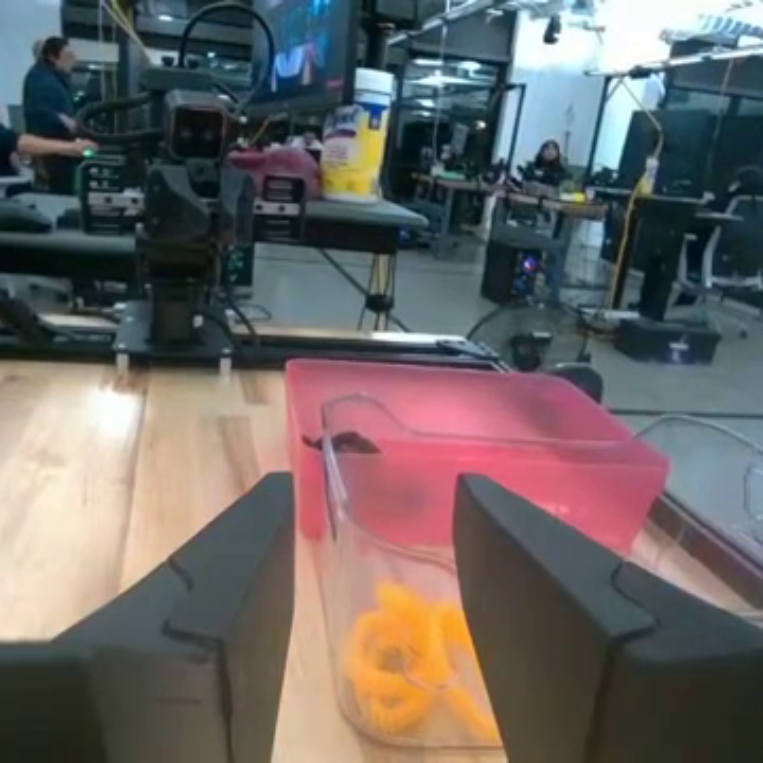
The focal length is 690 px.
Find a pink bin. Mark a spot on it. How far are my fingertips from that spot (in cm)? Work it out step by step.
Where the fingertips would meet: at (383, 503), depth ≈ 10.9 cm
Pink bin: at (422, 424), depth ≈ 61.6 cm
Ahead = object depth − fingertip depth = 61.6 − 10.9 = 50.7 cm
Right of the fingertips ≈ 8.4 cm
Down from the fingertips ≈ 1.6 cm
Straight-line distance = √(ahead² + right² + down²) = √(50.7² + 8.4² + 1.6²) = 51.4 cm
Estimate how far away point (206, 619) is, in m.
0.062
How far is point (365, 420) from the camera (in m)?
0.609
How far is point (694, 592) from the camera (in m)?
0.433
